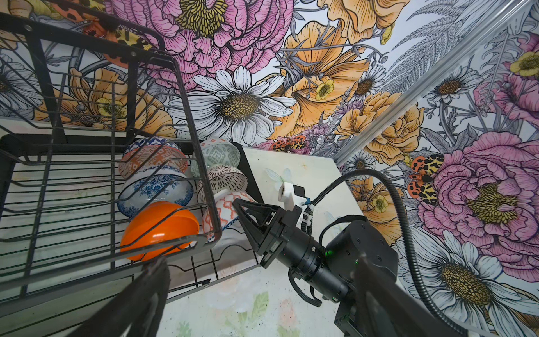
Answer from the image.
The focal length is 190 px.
How far is the plain orange bowl at (158, 228) from the end effector fingertips (m)? Leave out the unit.
Answer: 0.247
How far is the orange-and-blue banded bowl at (152, 155) from the end effector fingertips (m)? Leave out the unit.
Answer: 0.302
How far is the dark lattice bowl at (223, 178) from the end effector fingertips (m)? Leave out the unit.
Answer: 0.295
How far is the pale green-grey bowl at (217, 151) from the end effector fingertips (m)? Leave out the unit.
Answer: 0.353
